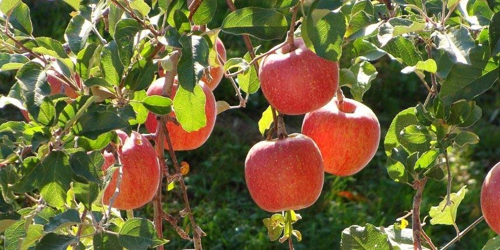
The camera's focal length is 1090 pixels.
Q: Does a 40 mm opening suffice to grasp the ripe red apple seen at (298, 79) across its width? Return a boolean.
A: False
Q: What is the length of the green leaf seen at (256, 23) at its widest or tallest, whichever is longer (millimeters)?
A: 64 mm
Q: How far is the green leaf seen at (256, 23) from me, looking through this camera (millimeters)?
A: 1085 mm
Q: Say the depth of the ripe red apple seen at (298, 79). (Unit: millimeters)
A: 1190 mm
